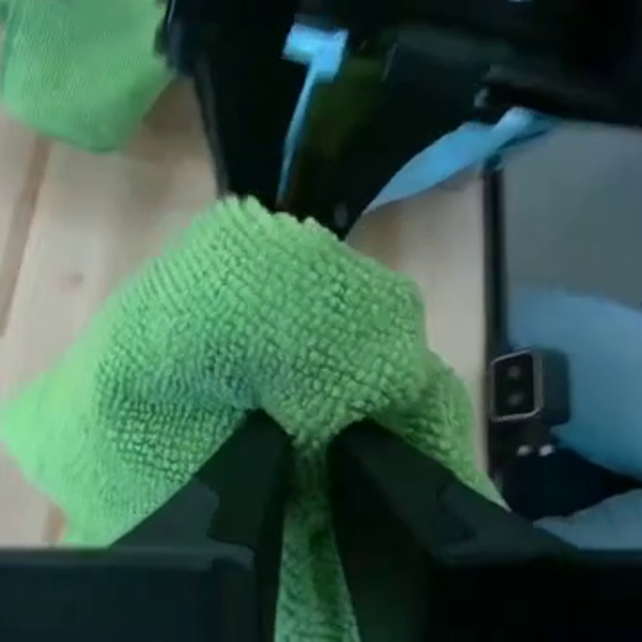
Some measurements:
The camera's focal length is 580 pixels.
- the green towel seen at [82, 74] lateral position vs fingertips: left 9cm
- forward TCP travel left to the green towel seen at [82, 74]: 21cm
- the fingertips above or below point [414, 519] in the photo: above
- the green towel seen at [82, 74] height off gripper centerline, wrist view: up 8cm
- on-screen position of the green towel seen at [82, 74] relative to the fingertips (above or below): above
